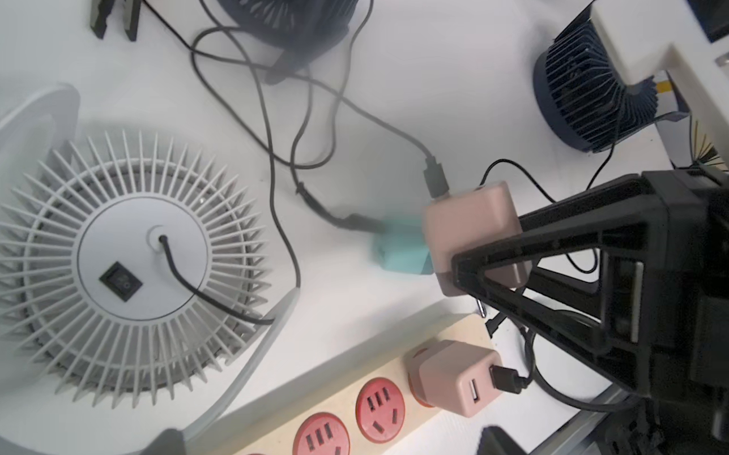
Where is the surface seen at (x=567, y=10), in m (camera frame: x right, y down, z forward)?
(0.278, -0.282, 0.554)

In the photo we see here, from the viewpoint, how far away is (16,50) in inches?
8.42

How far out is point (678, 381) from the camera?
142mm

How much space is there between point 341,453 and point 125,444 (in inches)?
4.87

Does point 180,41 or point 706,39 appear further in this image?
point 180,41

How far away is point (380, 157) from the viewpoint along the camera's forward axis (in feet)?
1.09

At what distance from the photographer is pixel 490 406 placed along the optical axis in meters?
0.33

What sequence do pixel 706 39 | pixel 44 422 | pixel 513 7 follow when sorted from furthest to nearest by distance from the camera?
pixel 513 7
pixel 44 422
pixel 706 39

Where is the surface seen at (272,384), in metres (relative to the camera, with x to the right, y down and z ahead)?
(-0.062, 0.097, 0.247)

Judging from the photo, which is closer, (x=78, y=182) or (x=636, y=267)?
(x=636, y=267)

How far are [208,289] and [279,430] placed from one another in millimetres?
95

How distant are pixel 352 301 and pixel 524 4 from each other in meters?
0.44

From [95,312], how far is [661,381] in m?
0.22

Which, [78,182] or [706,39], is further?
[78,182]

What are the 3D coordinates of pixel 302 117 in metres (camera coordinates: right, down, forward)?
(-0.051, -0.083, 0.303)

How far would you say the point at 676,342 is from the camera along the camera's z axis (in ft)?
0.46

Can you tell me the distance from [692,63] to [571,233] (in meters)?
0.06

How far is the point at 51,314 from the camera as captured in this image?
0.15m

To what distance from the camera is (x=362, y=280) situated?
0.30 m

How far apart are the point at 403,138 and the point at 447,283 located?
0.18m

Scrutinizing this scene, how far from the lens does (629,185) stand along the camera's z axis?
174 mm

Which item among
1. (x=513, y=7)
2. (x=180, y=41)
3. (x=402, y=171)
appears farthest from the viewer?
(x=513, y=7)

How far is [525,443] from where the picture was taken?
342 millimetres
